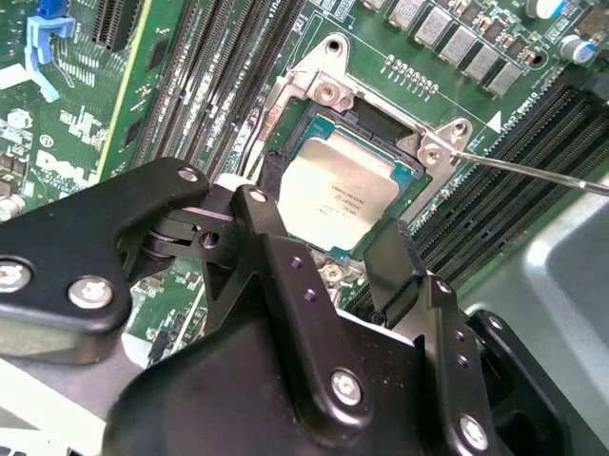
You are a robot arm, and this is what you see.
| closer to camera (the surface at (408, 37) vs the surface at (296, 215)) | The surface at (408, 37) |
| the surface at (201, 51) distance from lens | 5.0 inches |
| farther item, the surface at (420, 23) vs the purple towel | Not in frame |
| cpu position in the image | (339, 194) |
